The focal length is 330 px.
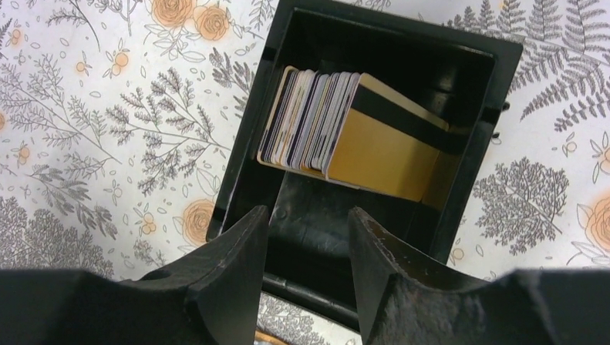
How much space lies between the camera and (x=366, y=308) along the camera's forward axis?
0.328ft

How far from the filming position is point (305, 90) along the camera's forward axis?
0.591 ft

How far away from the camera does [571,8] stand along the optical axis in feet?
0.690

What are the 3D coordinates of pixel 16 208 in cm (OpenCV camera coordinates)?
(-26.9, 3.3, 31.2)

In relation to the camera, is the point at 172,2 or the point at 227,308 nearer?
the point at 227,308

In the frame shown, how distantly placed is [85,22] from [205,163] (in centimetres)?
16.9

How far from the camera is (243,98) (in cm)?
26.0

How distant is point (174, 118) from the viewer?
27.3 centimetres

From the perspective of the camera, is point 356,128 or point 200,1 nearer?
point 356,128

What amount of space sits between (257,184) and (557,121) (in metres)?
0.198

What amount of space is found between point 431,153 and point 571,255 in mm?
114

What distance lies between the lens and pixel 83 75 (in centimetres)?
29.2

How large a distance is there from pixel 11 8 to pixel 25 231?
0.677ft

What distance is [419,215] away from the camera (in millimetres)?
213

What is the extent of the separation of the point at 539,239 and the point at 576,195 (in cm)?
3.7

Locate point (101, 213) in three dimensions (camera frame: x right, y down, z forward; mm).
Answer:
(-178, 36, 291)

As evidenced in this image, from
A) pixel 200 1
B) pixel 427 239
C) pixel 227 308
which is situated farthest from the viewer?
pixel 200 1

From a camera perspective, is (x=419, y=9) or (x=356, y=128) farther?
(x=419, y=9)

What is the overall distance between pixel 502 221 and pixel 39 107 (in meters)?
0.395

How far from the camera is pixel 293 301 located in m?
0.214

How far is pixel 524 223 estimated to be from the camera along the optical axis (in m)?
0.219

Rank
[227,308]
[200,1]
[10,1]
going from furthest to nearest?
[10,1]
[200,1]
[227,308]

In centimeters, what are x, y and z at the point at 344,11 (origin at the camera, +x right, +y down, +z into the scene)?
(2.0, -8.0, 16.5)
